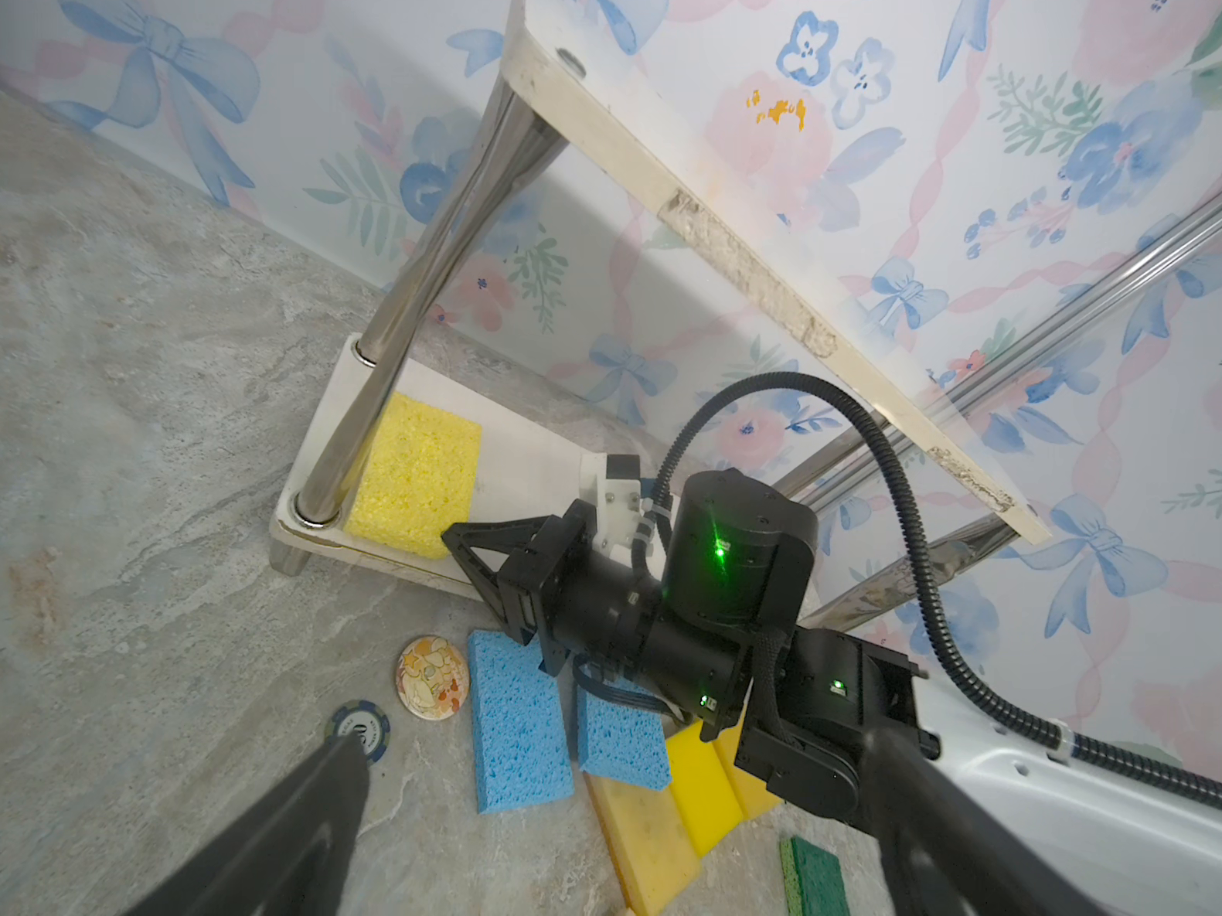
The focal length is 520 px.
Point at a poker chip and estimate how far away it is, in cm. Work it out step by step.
Position in the image: (433, 679)
Opposite edges: (396, 677), (468, 677)
Size in the image = 468 − 396 = 72 px
Physical size ≈ 5.3 cm
Distance = focal length × physical size ÷ size in the image = 520 × 5.3 ÷ 72 = 38.3 cm
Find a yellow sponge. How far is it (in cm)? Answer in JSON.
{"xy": [417, 482], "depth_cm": 37.9}
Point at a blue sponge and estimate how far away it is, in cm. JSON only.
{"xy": [525, 775], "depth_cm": 38.0}
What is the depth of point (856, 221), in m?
0.669
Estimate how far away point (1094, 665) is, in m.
0.660
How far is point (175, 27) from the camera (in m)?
0.454
